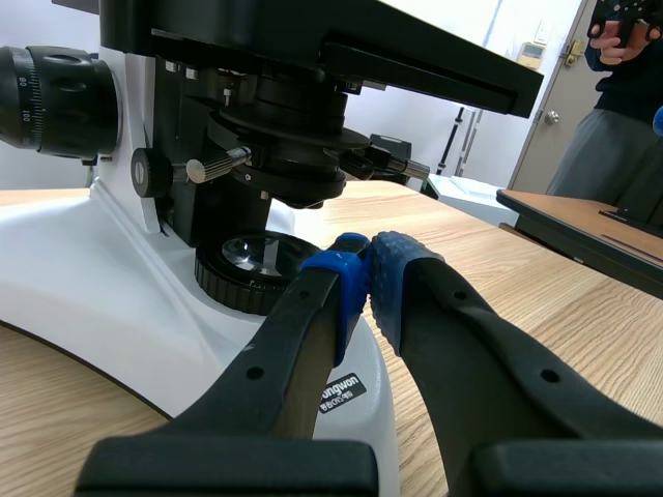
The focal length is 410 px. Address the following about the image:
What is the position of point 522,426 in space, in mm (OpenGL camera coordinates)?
(31, -28, -66)

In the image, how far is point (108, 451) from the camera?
44 mm

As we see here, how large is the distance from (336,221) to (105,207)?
0.989ft

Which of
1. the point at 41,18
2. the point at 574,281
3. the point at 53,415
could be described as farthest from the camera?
the point at 41,18

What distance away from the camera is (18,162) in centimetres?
114.2

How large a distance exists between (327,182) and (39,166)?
135.3cm

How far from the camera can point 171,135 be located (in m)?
0.190

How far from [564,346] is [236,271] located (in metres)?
0.308

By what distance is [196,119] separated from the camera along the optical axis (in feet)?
0.577

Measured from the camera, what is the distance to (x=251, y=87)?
150 millimetres

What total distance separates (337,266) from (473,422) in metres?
0.048

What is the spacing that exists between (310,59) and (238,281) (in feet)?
0.322

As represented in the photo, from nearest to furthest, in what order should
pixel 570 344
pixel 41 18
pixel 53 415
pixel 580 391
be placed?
pixel 580 391 < pixel 53 415 < pixel 570 344 < pixel 41 18

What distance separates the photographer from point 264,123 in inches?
5.68

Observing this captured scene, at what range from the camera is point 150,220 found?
0.672ft

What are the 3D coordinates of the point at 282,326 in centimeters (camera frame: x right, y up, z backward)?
(-1.1, -1.4, -8.3)

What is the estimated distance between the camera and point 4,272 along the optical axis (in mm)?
198

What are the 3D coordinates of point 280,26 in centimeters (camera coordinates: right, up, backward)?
(-1.1, 4.5, -7.9)

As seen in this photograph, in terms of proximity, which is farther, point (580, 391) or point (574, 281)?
point (574, 281)

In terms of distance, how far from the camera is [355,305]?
0.385 feet

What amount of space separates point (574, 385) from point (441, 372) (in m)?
0.031

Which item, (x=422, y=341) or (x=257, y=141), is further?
(x=257, y=141)

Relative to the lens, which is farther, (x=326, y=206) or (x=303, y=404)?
(x=326, y=206)
